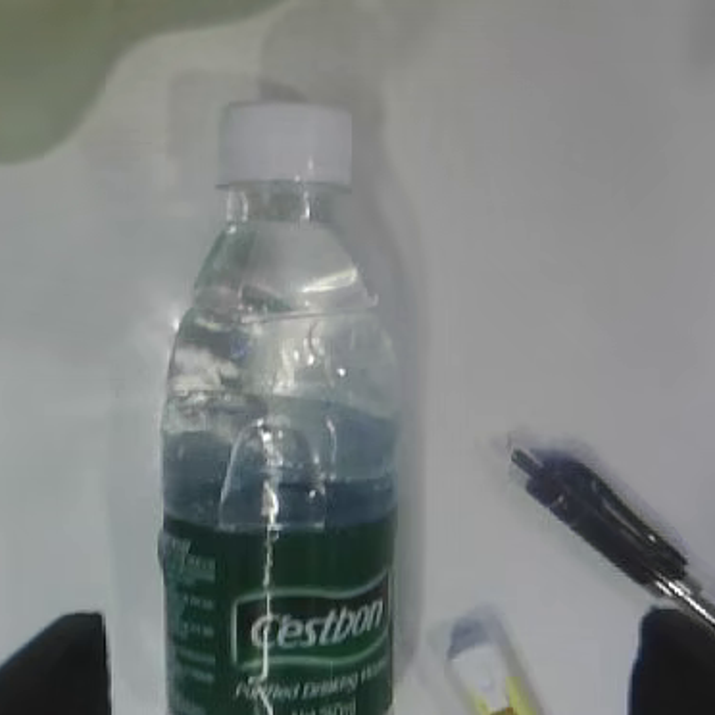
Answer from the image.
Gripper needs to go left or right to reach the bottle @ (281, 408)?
Left.
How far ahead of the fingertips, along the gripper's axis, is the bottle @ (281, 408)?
4.1 inches.
